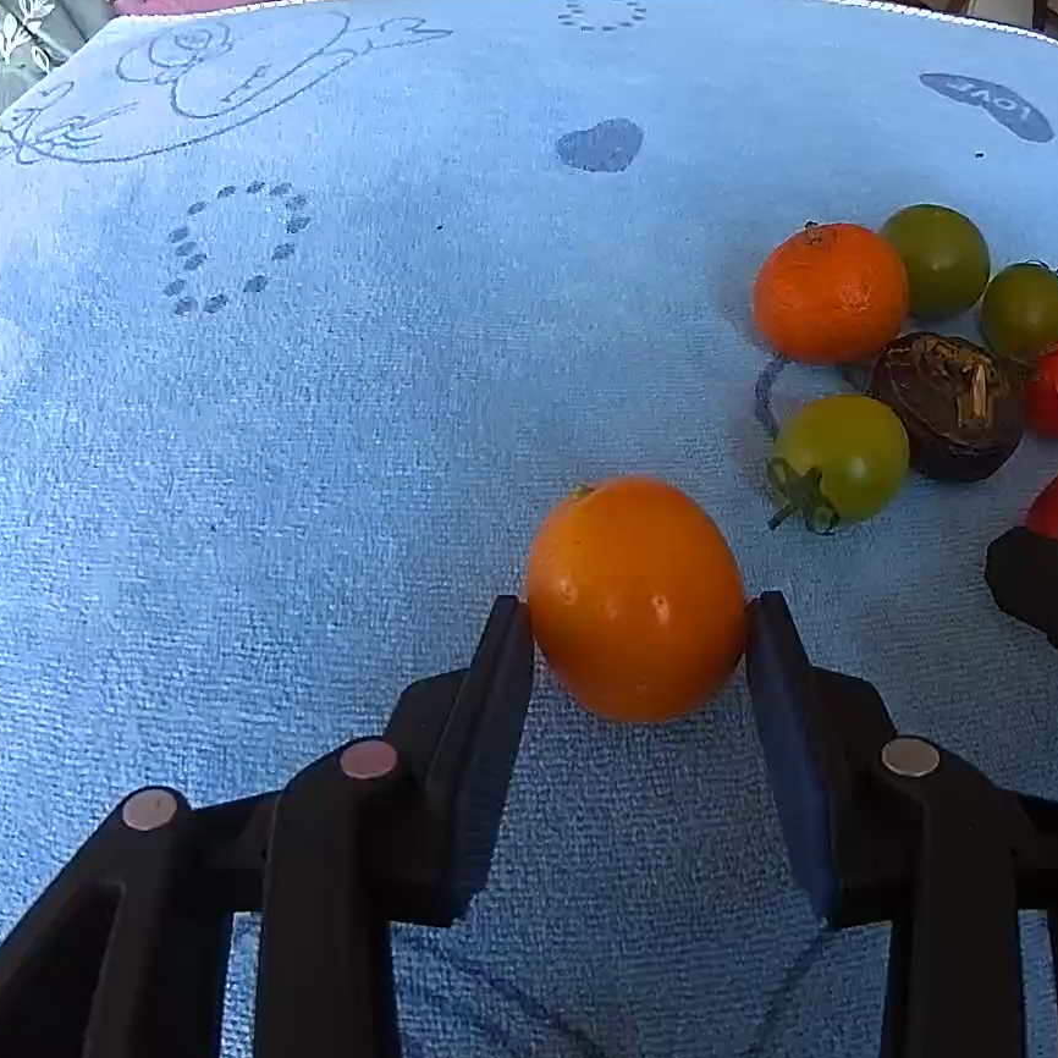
Operator: In Hebrew reading order, which of the smooth orange fruit at pixel <635, 596> or the yellow-green tomato at pixel <839, 463> would be read last?
Robot: the smooth orange fruit
Operator: Measuring sideways from the blue cloth at pixel <194, 425>, which edge of the frame, left or right, could a ruler reach only in the longest distance?
Robot: right
Operator: Suppose a bug flipped the camera feed horizontally. Would the smooth orange fruit at pixel <635, 596> then show up to the left or right of the yellow-green tomato at pixel <839, 463>?
Robot: right
